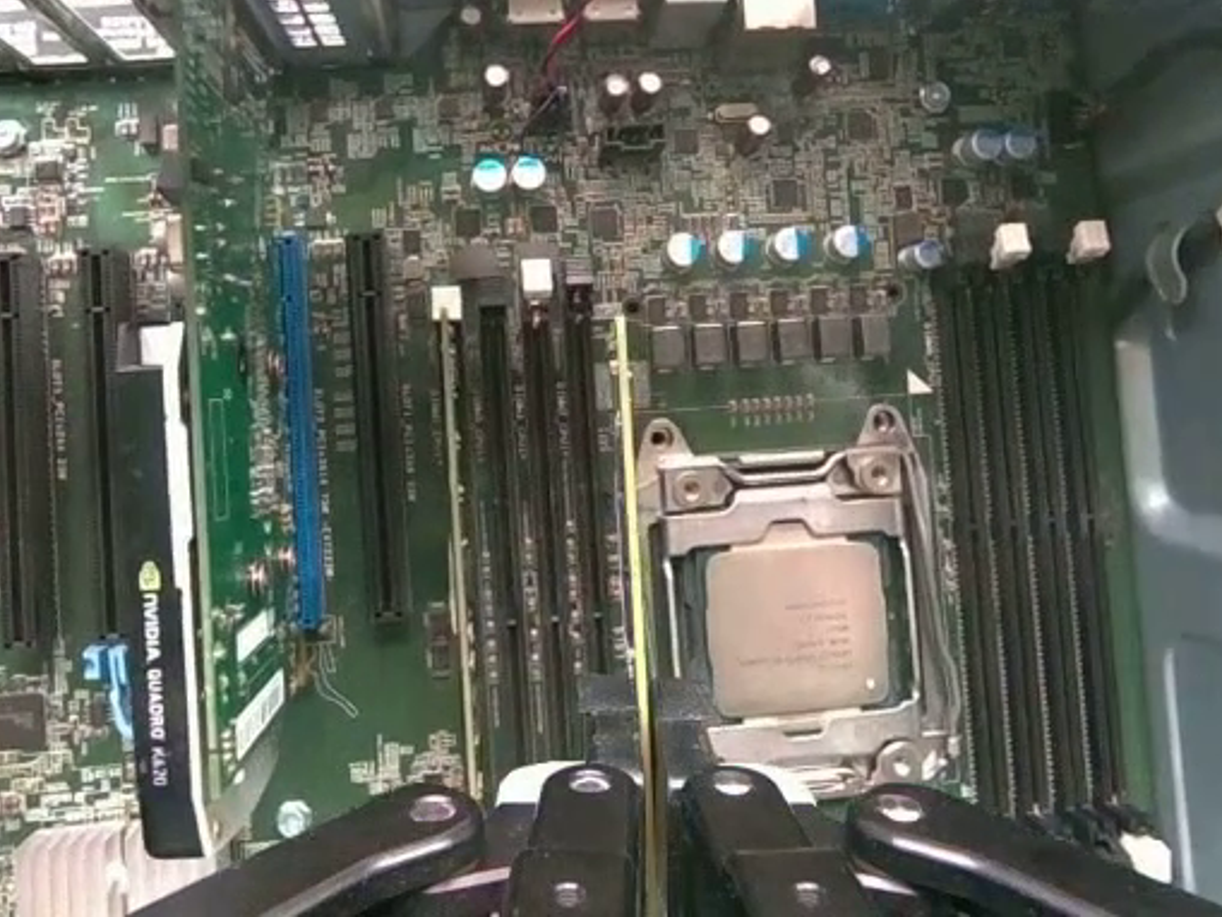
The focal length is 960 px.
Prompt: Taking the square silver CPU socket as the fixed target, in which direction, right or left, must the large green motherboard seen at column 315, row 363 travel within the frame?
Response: Right

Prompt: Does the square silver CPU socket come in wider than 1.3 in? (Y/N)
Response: Y

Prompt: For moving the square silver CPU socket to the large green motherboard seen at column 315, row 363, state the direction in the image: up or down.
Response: Up

